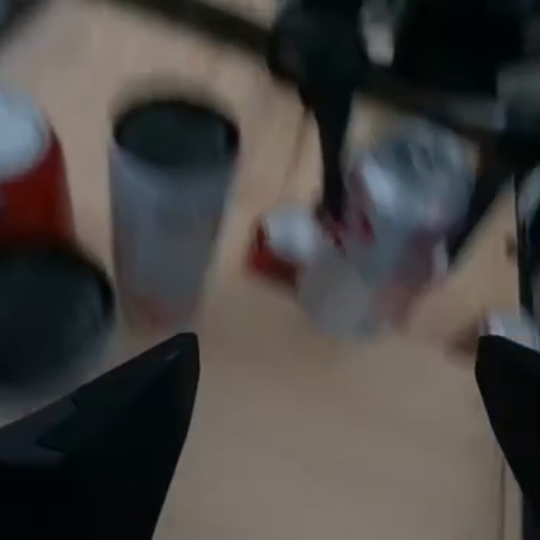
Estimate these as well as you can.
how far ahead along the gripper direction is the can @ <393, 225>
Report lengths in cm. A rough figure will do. Looks like 13 centimetres.
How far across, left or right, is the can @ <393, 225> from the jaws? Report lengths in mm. Something like 35 millimetres right.
